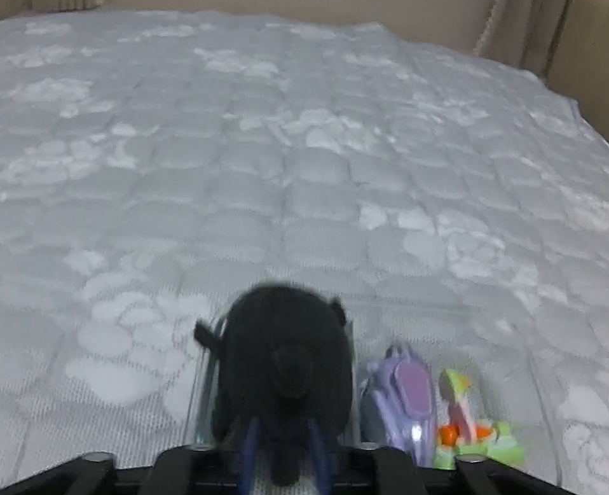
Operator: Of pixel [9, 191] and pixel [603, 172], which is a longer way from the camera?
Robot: pixel [603, 172]
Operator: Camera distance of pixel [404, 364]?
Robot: 23.5 cm
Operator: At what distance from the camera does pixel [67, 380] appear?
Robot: 25.8 cm
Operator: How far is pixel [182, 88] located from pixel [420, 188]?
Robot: 36.7 cm
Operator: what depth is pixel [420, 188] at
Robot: 50.4 cm
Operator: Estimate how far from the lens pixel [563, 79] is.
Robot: 111.4 cm
